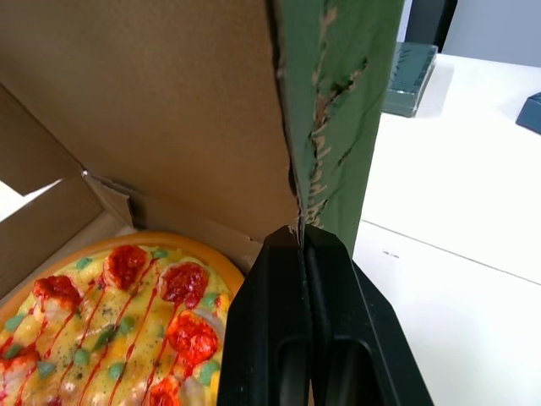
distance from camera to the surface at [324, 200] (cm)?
Depth: 9.2 cm.
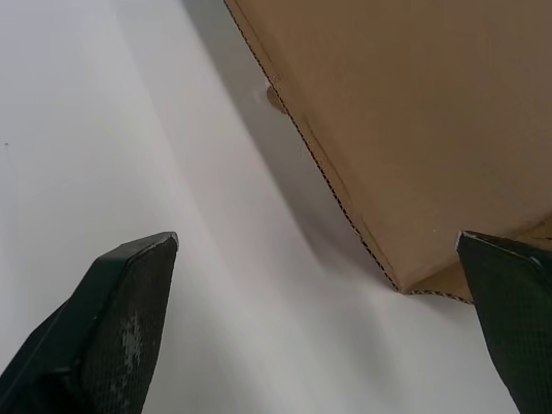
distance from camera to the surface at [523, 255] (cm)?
Depth: 7.2 cm.
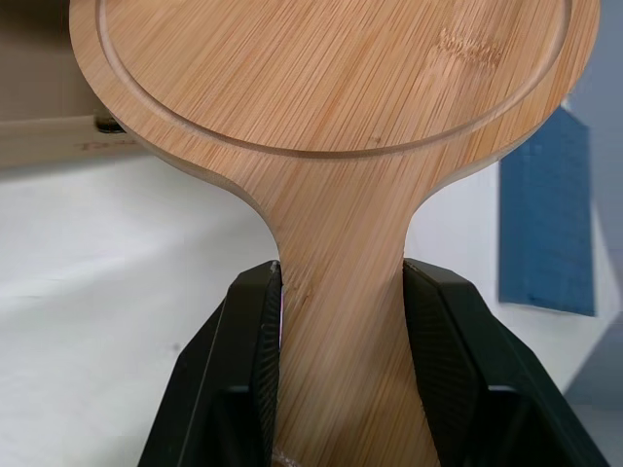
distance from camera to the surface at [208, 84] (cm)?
Depth: 11.8 cm.
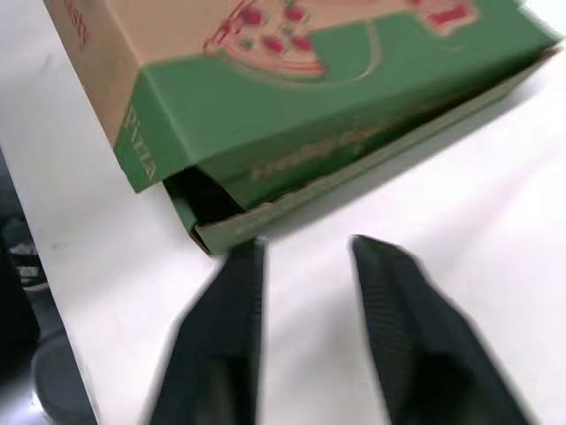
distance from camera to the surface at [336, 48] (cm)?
Depth: 14.0 cm.
